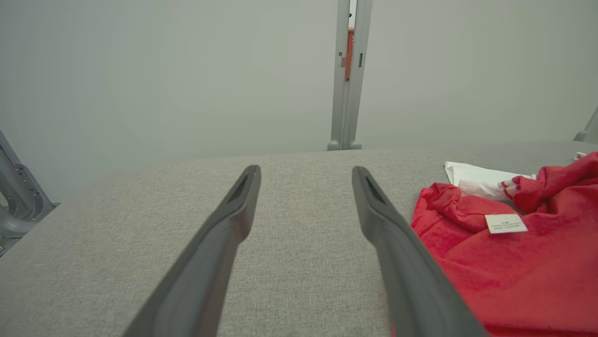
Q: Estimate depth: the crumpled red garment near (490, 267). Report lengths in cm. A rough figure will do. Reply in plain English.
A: The crumpled red garment near (490, 267) appears at a camera distance of 18 centimeters.
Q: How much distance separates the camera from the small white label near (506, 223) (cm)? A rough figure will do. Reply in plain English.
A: The z-distance from the camera to the small white label near (506, 223) is 19 centimeters.
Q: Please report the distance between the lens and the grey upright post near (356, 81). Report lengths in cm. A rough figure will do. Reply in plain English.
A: The estimated depth of the grey upright post near (356, 81) from the camera is 64 centimeters.
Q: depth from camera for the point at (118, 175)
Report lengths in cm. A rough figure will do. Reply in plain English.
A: The estimated depth of the point at (118, 175) from the camera is 38 centimeters.
